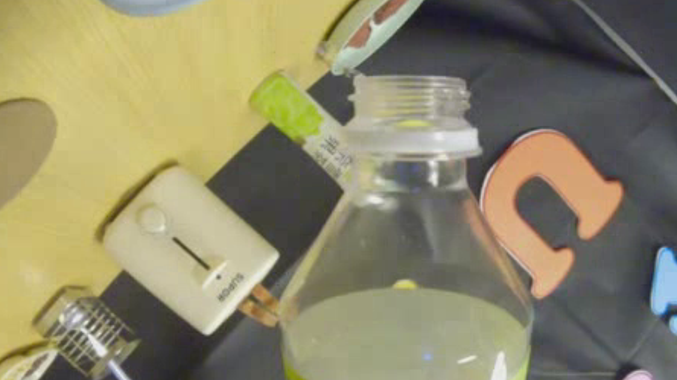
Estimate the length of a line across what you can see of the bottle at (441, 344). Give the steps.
Actual size ≈ 5.4 cm
Edges: (283, 344), (528, 344)
Size in the image = 528 − 283 = 245 px
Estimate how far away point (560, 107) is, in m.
0.97
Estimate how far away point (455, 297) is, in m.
0.10
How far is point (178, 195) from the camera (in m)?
0.45
